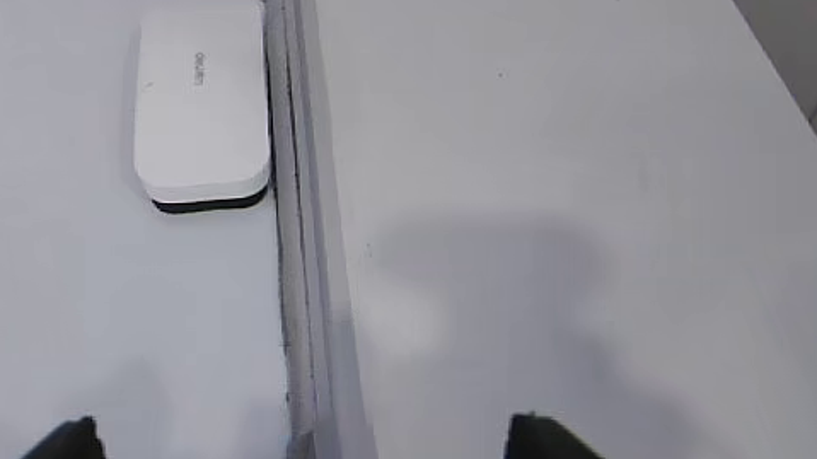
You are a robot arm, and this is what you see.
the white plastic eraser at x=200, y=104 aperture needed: 6.4 cm
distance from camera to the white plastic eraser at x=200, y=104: 41.1 cm
